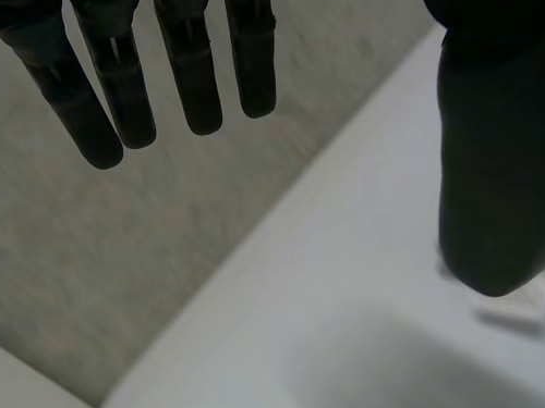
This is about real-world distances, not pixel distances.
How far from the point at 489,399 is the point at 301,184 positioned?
50.6cm

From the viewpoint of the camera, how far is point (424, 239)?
1.331ft

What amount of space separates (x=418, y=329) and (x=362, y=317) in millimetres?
63

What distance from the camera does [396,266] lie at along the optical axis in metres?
0.405

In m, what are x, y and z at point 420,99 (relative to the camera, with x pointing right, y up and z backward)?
(0.213, 0.150, -0.635)

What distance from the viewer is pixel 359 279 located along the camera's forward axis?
0.430 meters

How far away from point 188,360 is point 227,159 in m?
0.329

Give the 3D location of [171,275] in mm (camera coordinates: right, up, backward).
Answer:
(-170, -121, -707)

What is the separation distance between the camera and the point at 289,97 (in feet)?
2.442

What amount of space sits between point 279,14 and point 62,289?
573 mm

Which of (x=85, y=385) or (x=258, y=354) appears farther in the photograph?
(x=85, y=385)

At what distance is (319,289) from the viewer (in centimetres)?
46.6

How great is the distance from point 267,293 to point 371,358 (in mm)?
219

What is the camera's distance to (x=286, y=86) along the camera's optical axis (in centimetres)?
74.1

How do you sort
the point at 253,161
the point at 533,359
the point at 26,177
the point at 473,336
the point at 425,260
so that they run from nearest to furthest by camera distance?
the point at 533,359 < the point at 473,336 < the point at 425,260 < the point at 26,177 < the point at 253,161

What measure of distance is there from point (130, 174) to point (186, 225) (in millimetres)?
123

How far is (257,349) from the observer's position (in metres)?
0.467

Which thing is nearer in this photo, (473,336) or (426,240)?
(473,336)

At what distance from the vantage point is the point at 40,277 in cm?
64.9

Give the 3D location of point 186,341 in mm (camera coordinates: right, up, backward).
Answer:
(-127, -204, -619)

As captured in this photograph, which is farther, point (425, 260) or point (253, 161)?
point (253, 161)

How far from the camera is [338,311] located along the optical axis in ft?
1.365

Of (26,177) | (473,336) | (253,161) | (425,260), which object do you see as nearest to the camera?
(473,336)
